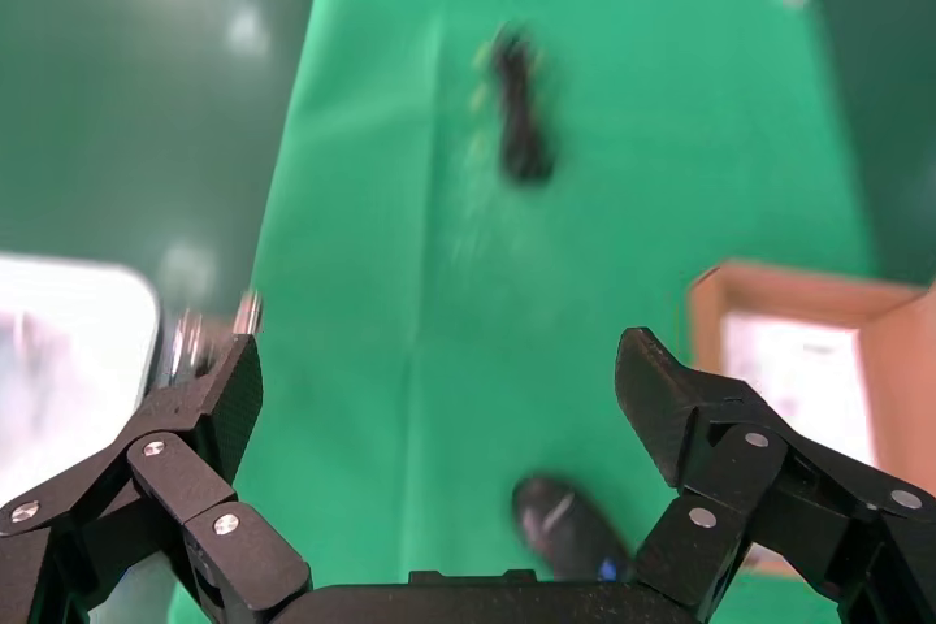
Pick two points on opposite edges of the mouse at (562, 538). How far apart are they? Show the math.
Physical size ≈ 5.8 cm
Edges: (540, 558), (598, 508)
Apparent size = √((598 - 540)² + (558 - 508)²) = 77 px
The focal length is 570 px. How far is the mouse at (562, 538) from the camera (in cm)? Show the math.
Distance from the camera = focal length · physical size / apparent size = 570 · 5.8 / 77 = 42.9 cm
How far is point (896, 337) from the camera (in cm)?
48.5
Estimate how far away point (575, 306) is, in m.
0.52
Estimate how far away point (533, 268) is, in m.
0.53
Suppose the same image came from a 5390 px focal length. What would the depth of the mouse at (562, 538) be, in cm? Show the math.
Distance from the camera = focal length · physical size / apparent size = 5390 · 5.8 / 77 = 406.0 cm
